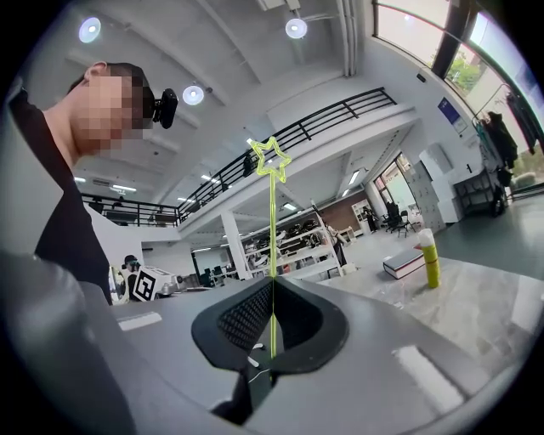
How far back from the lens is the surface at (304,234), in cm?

252.6 cm

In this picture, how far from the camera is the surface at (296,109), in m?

3.055 m

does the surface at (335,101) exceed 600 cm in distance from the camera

no

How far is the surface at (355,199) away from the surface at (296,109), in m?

4.850 m

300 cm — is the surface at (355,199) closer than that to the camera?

no

